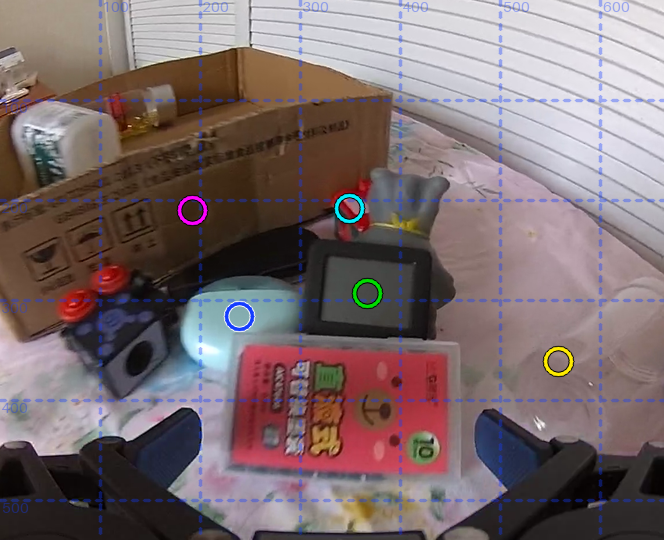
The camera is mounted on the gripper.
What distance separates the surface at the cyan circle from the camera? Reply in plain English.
Around 239mm.

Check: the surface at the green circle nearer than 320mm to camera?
yes

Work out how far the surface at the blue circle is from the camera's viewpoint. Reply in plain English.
It's about 183mm away.

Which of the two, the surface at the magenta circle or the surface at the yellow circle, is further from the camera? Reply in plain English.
The surface at the magenta circle, I'd say.

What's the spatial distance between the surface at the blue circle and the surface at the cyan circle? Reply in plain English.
I'd say 92mm.

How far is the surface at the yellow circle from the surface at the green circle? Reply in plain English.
I get 82mm.

